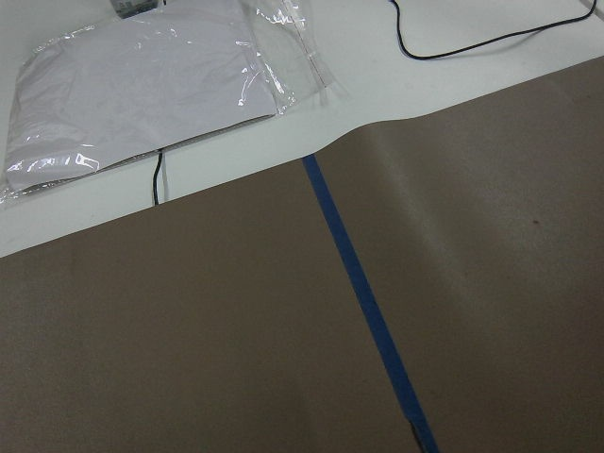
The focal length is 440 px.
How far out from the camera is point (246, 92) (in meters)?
0.547

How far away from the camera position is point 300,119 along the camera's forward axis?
513 millimetres

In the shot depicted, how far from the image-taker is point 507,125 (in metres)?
0.332

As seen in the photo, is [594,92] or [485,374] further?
[594,92]

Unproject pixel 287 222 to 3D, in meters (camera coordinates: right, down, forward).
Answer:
(-0.011, -0.005, 0.317)

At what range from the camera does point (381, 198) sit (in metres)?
0.314

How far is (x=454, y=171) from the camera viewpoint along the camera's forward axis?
0.317 meters

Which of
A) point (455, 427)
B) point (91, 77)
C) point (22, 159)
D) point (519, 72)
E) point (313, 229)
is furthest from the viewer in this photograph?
point (91, 77)

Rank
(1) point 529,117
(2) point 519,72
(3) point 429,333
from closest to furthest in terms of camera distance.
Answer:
(3) point 429,333 < (1) point 529,117 < (2) point 519,72

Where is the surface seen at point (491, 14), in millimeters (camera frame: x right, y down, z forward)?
(243, -276, 562)

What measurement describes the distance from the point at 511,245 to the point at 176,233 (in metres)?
0.232

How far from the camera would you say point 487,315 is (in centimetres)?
25.9

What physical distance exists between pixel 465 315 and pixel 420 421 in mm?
67

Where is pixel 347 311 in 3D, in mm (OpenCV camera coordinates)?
(28, 52, 274)

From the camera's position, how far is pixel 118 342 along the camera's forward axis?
0.949ft

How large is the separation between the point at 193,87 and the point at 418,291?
1.386 ft

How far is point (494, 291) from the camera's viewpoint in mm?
266

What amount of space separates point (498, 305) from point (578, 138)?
14.8cm

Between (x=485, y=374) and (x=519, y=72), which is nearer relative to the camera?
(x=485, y=374)

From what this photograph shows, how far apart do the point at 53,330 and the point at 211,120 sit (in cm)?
31.2

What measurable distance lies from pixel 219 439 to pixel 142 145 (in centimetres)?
38.3

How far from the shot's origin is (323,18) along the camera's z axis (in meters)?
0.607

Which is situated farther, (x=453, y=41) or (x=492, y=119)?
(x=453, y=41)
